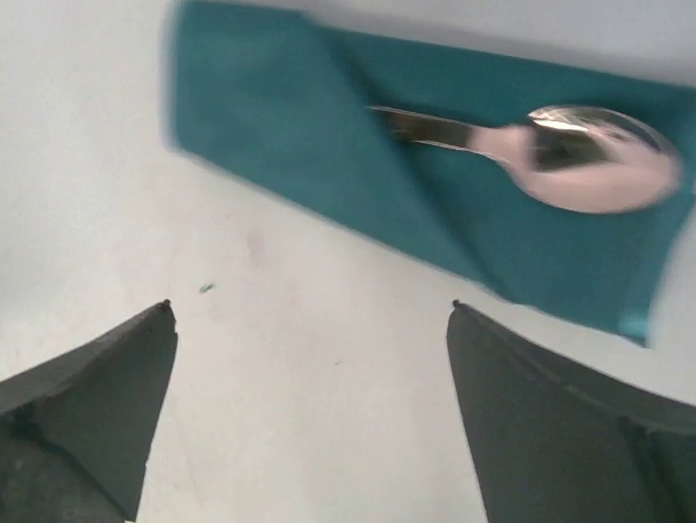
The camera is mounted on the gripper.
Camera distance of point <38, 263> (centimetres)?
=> 37.7 centimeters
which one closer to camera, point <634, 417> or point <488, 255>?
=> point <634, 417>
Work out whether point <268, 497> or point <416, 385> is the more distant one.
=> point <268, 497>
